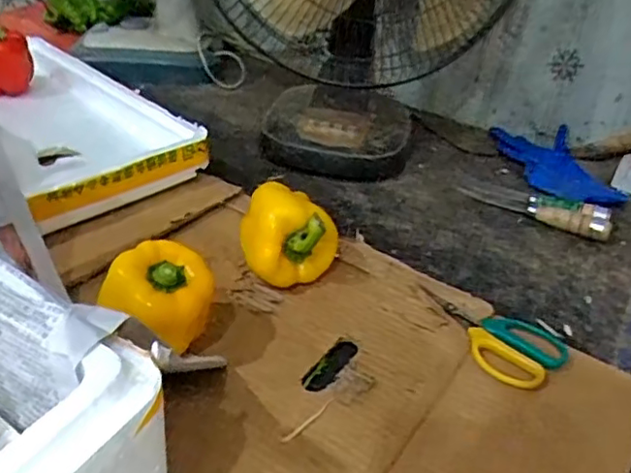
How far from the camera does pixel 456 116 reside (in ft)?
2.727

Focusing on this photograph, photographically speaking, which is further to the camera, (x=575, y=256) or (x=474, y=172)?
(x=474, y=172)

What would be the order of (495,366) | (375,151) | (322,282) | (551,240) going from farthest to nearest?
(375,151)
(551,240)
(322,282)
(495,366)

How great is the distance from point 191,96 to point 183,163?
250 mm

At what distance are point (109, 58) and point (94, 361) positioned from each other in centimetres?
73.1

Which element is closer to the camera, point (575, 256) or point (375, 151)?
point (575, 256)

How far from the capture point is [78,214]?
61.8 cm

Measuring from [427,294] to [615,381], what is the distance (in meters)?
0.173

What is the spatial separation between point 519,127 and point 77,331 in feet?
2.210

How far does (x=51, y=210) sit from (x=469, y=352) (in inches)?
16.42

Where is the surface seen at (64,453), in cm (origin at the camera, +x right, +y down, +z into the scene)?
(-10.1, 8.7, 24.8)

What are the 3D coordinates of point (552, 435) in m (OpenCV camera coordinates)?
(0.181, 0.152, 0.470)

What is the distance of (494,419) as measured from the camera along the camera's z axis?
0.482 metres

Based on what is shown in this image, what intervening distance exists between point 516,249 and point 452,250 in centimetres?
6.9

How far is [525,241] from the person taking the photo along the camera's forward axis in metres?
0.671

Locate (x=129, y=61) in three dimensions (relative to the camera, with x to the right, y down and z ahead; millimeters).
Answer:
(-269, -253, 889)

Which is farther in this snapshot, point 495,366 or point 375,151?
point 375,151

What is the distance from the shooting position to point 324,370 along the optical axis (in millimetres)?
513

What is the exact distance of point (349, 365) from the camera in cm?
51.7

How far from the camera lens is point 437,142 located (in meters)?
0.809

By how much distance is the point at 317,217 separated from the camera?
56.0 centimetres

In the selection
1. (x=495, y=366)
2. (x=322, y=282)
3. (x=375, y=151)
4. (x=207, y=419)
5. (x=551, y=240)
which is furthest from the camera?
(x=375, y=151)

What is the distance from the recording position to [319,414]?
473 mm
